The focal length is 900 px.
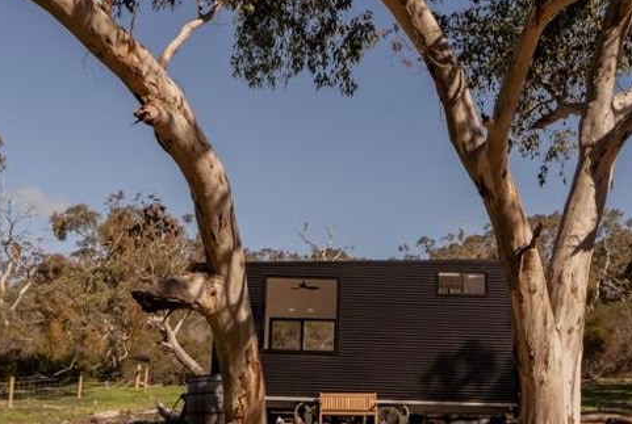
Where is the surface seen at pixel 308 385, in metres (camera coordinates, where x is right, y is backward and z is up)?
(-0.15, -18.44, -3.43)

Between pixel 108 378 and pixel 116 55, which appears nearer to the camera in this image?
pixel 116 55

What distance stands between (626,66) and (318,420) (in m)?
9.23

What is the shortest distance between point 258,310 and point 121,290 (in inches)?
776

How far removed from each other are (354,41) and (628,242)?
34385mm

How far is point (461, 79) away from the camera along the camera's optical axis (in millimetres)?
9105

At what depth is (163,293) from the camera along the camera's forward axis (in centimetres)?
854

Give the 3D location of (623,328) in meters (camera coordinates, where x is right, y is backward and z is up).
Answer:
(12.54, -37.08, -4.70)

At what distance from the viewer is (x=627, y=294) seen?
41226mm

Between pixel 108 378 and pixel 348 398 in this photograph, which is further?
pixel 108 378

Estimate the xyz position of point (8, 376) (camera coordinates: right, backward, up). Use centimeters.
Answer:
(-1279, -3862, -675)

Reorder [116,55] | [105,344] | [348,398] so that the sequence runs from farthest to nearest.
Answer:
1. [105,344]
2. [348,398]
3. [116,55]

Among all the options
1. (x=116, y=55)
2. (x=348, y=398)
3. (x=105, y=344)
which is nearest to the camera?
(x=116, y=55)

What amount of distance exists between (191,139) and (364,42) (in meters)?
3.78

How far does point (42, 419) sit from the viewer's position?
22.7m

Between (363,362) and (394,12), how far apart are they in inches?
410

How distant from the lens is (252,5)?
445 inches

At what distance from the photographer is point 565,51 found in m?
11.2

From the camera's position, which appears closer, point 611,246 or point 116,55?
point 116,55

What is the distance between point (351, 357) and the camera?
1832 centimetres

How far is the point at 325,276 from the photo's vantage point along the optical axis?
18.7m

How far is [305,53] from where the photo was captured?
11.8 metres

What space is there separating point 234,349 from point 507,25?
5311mm
